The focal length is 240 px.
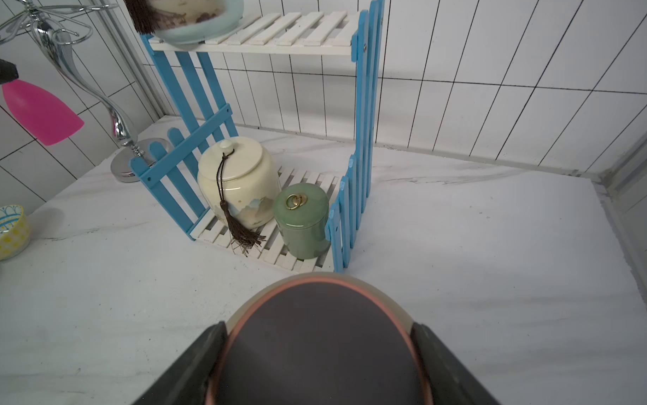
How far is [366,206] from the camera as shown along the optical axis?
465 millimetres

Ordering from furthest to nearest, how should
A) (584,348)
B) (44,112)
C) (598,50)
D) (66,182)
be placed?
(66,182) → (44,112) → (598,50) → (584,348)

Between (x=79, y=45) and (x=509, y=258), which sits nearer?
(x=509, y=258)

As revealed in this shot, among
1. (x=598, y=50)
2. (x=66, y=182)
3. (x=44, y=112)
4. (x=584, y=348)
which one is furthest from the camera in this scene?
(x=66, y=182)

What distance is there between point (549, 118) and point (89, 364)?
0.832 meters

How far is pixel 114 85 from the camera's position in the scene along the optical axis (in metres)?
0.681

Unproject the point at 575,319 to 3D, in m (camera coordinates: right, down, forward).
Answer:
(0.325, 0.140, 0.311)

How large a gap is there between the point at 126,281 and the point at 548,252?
0.692 metres

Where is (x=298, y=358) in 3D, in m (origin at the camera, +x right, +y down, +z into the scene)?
(-0.008, 0.048, 0.078)

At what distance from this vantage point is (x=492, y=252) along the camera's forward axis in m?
0.381

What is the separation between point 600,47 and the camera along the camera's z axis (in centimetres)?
36.1

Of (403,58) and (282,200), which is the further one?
(403,58)

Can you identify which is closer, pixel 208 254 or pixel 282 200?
pixel 282 200

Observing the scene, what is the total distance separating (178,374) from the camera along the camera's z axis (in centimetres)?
6.6

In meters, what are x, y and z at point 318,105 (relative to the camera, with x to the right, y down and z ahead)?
(-0.014, -0.232, 0.611)

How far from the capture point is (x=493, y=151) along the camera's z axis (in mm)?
522

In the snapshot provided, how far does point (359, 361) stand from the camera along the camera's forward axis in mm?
78

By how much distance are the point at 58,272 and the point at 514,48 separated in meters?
0.878

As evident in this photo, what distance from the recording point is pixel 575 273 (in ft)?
1.147

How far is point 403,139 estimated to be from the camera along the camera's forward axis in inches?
22.59

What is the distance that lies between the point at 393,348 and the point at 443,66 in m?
0.507

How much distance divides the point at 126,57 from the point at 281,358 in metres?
0.960

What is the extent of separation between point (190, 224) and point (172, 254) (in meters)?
0.059
